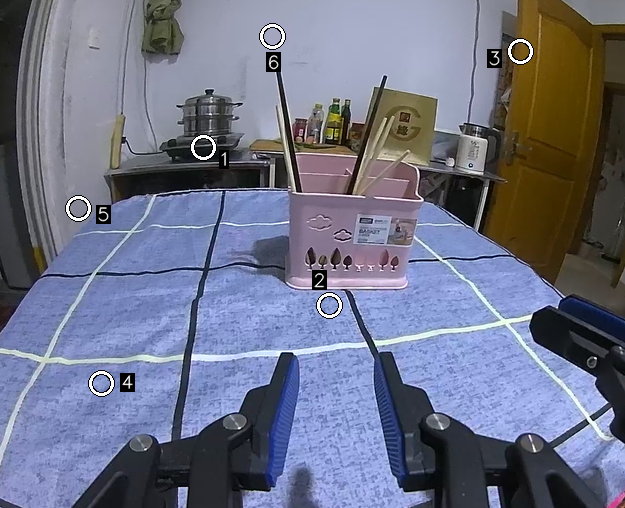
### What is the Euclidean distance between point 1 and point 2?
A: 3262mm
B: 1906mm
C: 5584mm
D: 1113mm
D

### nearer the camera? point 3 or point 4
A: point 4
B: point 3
A

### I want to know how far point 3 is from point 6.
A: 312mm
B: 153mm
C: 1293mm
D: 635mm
C

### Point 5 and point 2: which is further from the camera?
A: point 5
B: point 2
A

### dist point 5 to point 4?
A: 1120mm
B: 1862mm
A

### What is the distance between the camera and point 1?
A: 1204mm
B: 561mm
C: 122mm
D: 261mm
A

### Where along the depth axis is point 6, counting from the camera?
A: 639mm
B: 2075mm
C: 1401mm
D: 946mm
C

